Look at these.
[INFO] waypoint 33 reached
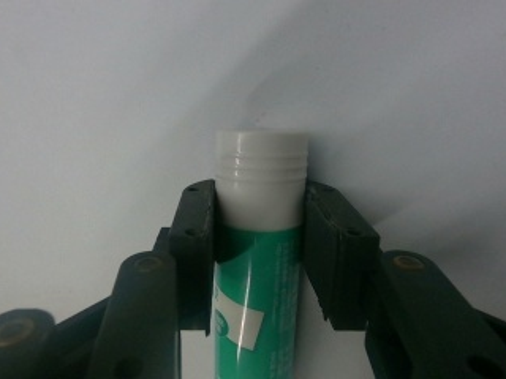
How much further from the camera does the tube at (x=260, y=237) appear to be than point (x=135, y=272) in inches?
about 0.9 in
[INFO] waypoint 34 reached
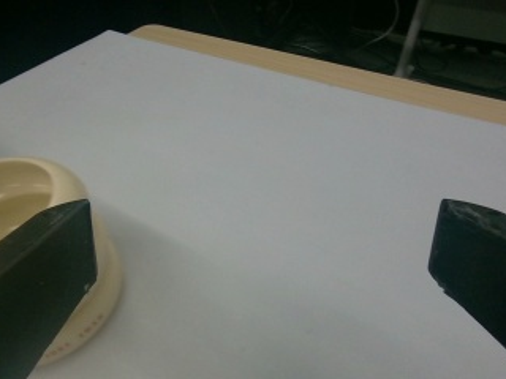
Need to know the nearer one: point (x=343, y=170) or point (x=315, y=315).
point (x=315, y=315)
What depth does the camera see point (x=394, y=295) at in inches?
about 9.5 in
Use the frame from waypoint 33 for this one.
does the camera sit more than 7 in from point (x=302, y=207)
no
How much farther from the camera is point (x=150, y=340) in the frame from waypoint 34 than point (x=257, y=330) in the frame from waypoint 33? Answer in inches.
5.0 in
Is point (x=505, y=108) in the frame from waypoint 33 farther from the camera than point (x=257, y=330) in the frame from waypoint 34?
no
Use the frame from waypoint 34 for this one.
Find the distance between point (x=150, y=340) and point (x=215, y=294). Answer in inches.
about 2.0 in
